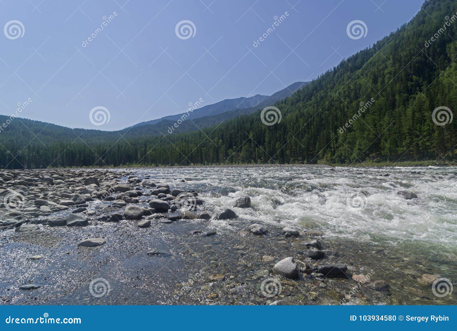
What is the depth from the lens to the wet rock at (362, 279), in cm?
452.3
